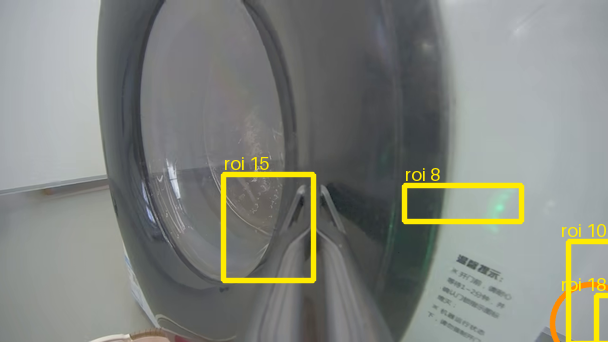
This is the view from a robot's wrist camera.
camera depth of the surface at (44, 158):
759 mm
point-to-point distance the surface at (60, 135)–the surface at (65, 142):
26 mm
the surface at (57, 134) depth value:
774 mm
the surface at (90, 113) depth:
835 mm
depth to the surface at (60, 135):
780 mm
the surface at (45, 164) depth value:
765 mm
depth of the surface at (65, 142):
795 mm
